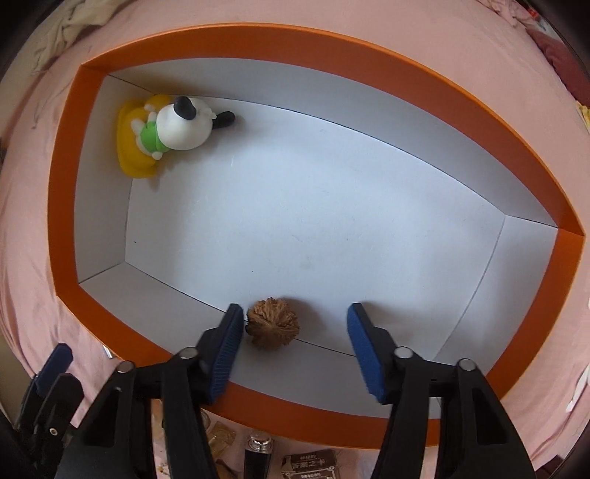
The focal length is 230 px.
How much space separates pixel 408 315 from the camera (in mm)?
128

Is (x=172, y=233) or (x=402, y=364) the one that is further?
(x=172, y=233)

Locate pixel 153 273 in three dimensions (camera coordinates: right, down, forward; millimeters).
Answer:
(-105, 18, 145)

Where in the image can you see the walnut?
[272,321]

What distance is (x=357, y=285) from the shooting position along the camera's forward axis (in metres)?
0.130

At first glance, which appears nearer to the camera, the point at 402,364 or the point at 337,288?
the point at 402,364

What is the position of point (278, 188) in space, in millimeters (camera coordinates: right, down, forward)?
(-9, -35, 126)

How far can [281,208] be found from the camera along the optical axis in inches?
5.03

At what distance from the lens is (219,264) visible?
0.450 feet

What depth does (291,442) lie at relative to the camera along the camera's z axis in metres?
0.131

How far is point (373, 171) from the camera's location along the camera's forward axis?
0.117 metres

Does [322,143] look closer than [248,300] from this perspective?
Yes

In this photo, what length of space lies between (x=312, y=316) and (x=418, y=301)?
6.9cm

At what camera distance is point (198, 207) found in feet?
0.436

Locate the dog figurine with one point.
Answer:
(177,131)

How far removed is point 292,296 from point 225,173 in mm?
84

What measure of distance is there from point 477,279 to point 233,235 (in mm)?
167

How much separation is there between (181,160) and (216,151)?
0.026m

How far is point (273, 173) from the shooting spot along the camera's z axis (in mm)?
124

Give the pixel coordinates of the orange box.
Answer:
[332,41]
